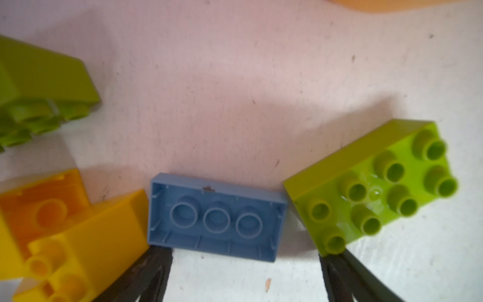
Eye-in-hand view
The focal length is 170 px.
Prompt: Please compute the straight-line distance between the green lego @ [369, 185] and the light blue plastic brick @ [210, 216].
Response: About 2.9 in.

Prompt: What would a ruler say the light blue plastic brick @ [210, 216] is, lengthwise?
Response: About 2.5 in.

